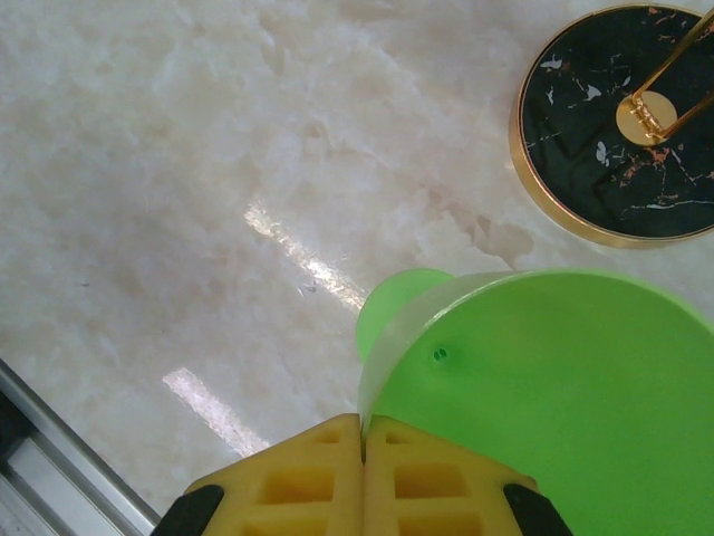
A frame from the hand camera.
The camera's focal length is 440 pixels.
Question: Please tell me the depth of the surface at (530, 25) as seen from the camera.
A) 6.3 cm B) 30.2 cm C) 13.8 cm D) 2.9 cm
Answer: B)

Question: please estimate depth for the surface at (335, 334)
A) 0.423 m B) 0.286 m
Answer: B)

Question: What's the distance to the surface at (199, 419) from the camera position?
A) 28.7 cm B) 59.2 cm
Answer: A)

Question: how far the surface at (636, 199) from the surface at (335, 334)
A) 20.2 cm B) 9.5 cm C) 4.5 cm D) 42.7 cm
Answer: A)

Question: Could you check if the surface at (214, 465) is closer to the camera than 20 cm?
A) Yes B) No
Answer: B)

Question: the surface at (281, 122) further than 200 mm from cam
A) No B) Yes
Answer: B)

